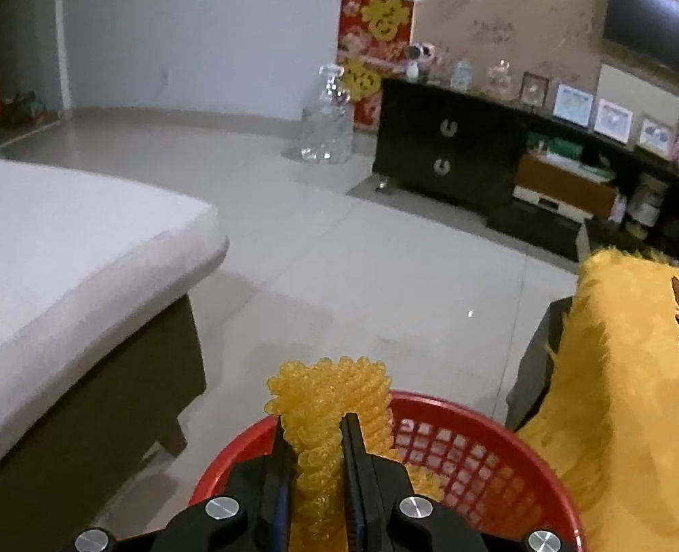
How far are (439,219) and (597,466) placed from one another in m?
1.236

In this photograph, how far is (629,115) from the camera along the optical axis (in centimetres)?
106.9

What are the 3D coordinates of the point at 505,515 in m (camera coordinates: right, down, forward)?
(0.109, 0.147, 0.219)

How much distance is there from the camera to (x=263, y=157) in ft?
5.927

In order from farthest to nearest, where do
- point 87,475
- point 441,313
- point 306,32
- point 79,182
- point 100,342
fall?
point 306,32 → point 441,313 → point 79,182 → point 87,475 → point 100,342

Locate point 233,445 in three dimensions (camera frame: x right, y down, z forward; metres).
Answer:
(-0.058, 0.093, 0.213)

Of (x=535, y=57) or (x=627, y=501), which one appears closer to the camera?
(x=627, y=501)

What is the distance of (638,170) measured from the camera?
120.5 centimetres

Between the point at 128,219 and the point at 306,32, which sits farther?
the point at 306,32

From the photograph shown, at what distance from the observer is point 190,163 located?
174.0 centimetres

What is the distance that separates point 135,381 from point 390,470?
1.312ft

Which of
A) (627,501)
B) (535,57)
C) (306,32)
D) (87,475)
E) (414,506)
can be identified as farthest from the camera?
(306,32)

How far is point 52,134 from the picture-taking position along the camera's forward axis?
239.3 centimetres

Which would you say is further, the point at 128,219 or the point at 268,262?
the point at 268,262

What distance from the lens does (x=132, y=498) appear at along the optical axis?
1.744 ft

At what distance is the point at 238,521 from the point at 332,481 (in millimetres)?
30

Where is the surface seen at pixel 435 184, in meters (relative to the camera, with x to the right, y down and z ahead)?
(0.338, -0.325, 1.429)

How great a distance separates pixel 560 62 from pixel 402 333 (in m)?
1.336

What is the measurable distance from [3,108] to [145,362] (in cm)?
417.0

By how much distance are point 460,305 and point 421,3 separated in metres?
1.330

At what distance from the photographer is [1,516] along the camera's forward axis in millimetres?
241

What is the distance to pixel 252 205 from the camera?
1.401 m

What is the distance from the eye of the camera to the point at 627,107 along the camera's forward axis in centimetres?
129.6
